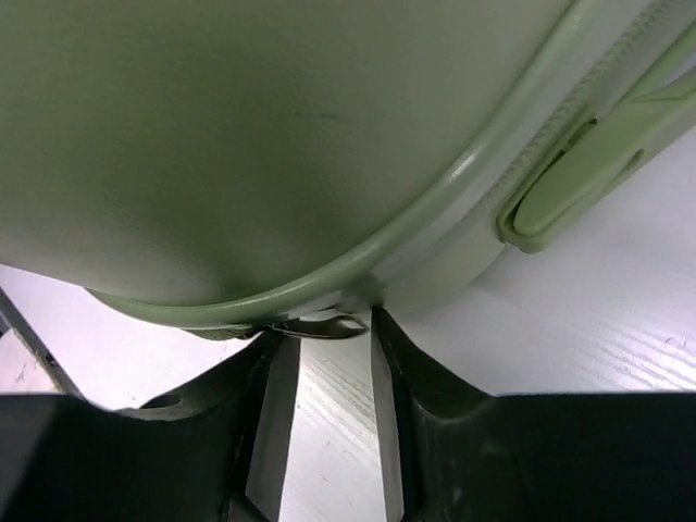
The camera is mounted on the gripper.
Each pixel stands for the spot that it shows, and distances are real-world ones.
straight-line distance point (442, 263) to point (322, 296): 50 mm.
point (87, 171)–point (277, 256) distance: 37 mm.
point (91, 333) ↔ point (621, 148) distance: 332 mm.
estimated depth of point (442, 263): 131 mm.
greater camera distance (point (91, 333), point (277, 256)): Point (91, 333).
camera range gap point (621, 148) over point (419, 158): 32 mm.
